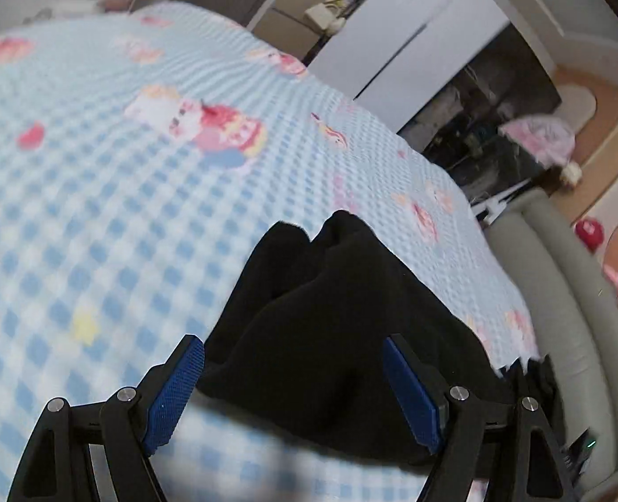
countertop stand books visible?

no

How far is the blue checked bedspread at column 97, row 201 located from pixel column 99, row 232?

3 cm

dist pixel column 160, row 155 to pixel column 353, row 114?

69 cm

